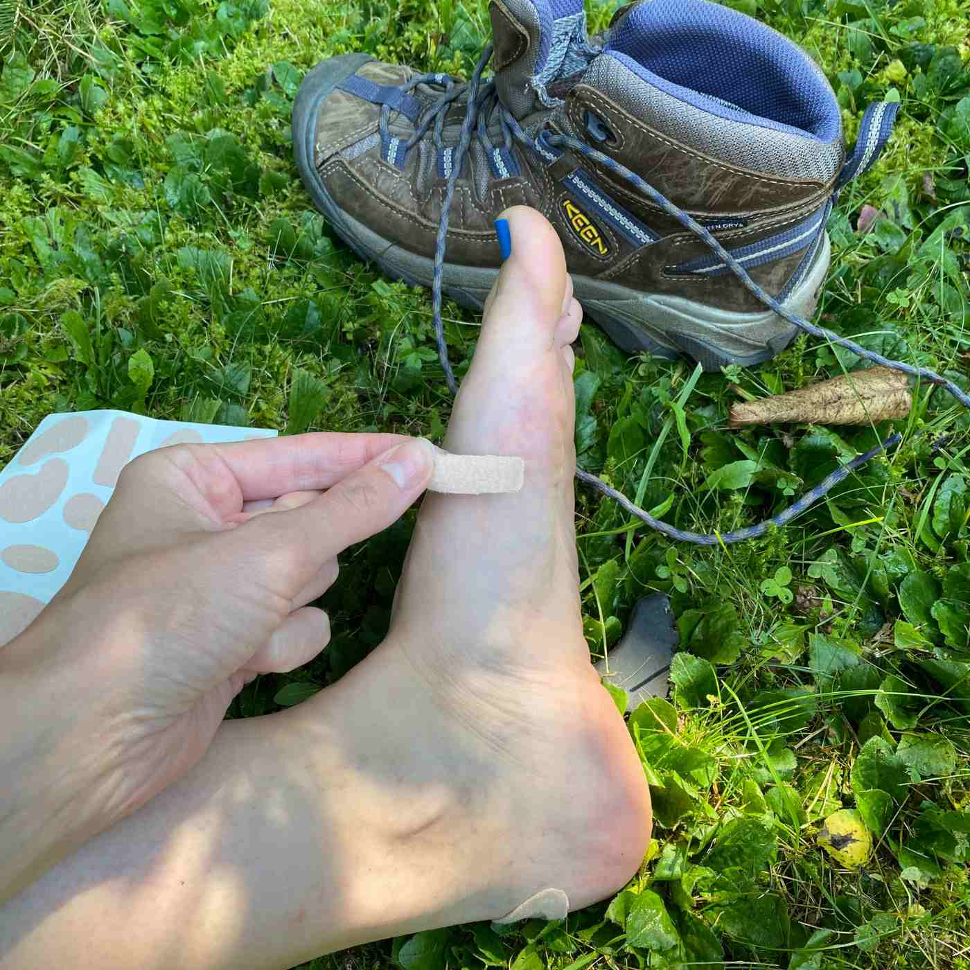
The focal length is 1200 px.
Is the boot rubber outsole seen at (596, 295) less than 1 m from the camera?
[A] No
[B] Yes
[B] Yes
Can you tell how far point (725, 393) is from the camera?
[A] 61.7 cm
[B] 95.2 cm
[A] 61.7 cm
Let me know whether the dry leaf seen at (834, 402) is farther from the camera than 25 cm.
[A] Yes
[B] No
[A] Yes
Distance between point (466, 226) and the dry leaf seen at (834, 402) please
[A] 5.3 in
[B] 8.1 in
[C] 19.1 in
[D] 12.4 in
[B] 8.1 in
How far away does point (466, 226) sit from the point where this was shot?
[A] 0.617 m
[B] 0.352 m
[A] 0.617 m
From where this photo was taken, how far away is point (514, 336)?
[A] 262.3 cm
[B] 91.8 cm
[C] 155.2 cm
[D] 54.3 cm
[D] 54.3 cm
